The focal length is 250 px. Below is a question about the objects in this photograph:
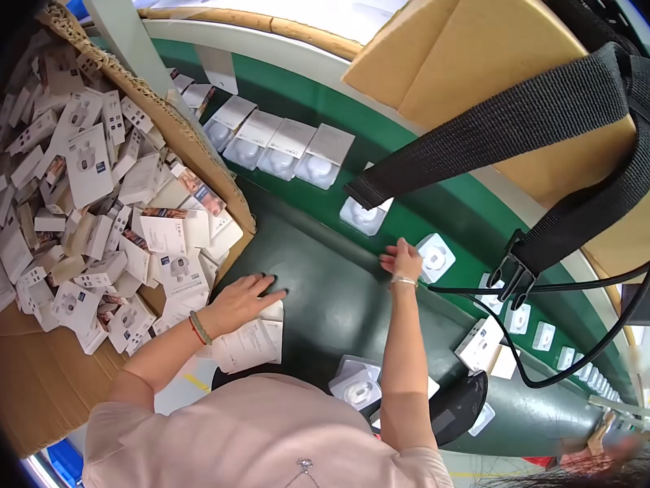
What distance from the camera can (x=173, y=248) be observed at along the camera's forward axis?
1.380ft

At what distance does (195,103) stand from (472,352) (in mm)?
965

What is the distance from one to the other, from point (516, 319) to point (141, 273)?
94.4cm

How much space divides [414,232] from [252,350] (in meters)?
0.43

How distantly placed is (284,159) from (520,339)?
828 millimetres

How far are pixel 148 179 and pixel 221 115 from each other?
0.904 ft

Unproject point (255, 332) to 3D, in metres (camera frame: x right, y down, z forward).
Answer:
(-0.135, 0.169, 0.445)

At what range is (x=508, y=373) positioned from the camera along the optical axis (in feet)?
1.59

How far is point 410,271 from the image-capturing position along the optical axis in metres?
0.43

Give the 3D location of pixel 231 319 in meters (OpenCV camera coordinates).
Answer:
(-0.149, 0.119, 0.367)

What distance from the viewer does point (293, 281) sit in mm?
545

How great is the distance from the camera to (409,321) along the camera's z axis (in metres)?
0.39

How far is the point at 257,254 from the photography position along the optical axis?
53.3 centimetres

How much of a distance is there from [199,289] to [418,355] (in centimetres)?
40.1

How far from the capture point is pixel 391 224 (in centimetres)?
54.2

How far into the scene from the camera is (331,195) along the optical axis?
0.55 m

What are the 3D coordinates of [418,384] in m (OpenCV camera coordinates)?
(0.141, 0.215, 0.319)

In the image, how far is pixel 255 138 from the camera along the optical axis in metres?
0.54
